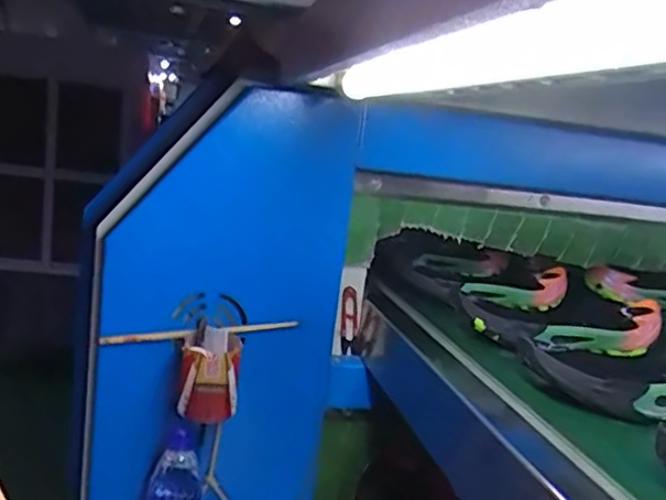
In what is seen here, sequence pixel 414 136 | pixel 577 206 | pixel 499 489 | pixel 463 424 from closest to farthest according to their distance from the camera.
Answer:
pixel 499 489, pixel 463 424, pixel 577 206, pixel 414 136

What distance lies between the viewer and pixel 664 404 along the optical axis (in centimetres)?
54.9

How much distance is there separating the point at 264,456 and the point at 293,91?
0.489 meters

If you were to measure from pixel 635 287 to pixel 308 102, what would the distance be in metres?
0.580

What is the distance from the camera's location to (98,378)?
758 mm

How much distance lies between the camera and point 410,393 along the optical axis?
2.162ft

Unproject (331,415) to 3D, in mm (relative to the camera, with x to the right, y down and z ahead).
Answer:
(-1, 215, 831)

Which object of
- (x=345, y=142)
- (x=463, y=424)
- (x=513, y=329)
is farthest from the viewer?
(x=345, y=142)

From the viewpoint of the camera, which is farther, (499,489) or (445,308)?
(445,308)

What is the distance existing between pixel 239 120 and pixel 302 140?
0.261 feet

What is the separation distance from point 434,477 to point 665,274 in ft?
1.482

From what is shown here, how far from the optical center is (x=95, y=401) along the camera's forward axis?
764 millimetres

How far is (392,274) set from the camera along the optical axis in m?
0.937

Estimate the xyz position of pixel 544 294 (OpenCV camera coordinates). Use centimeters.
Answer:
(29.6, 6.2, 89.6)

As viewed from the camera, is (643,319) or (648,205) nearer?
(643,319)

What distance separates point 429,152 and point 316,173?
43.8cm

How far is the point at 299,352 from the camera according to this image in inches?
32.99

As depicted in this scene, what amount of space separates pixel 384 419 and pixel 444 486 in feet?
0.379

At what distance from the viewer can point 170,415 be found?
751 millimetres

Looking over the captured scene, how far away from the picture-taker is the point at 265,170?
0.783m

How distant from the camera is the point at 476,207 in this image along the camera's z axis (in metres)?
0.839

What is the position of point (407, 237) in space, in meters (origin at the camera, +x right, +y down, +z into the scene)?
(0.144, -0.024, 1.233)
